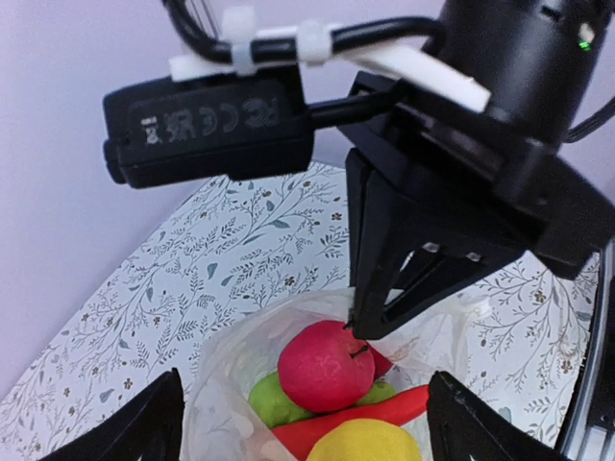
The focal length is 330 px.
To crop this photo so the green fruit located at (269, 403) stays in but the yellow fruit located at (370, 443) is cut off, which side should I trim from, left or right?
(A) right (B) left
A

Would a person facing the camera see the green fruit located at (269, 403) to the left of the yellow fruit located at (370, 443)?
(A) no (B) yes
A

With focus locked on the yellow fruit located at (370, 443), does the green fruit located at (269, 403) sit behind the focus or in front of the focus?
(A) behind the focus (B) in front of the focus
A

